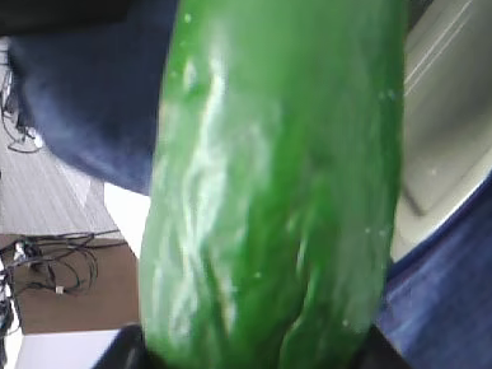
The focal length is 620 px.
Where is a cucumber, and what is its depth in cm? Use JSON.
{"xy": [276, 187], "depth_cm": 8.7}
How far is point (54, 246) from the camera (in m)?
1.70
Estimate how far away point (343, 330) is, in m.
0.10
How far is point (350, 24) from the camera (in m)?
0.09
